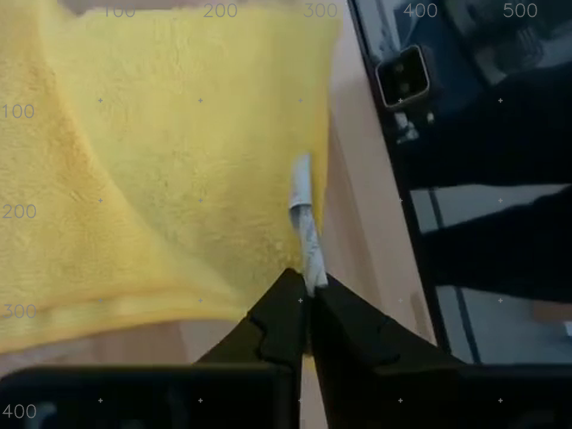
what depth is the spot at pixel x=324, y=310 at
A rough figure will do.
About 8 centimetres.
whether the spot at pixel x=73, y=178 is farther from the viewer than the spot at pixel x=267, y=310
Yes.
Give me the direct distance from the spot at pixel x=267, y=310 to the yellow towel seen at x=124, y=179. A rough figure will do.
About 12 centimetres.
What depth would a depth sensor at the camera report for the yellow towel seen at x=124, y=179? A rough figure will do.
About 17 centimetres.
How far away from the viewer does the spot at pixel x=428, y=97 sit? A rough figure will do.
About 33 centimetres.
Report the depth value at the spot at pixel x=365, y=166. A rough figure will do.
About 33 centimetres.
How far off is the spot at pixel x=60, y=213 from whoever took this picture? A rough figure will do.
About 17 centimetres.
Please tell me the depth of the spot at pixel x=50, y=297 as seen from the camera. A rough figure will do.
About 16 centimetres.
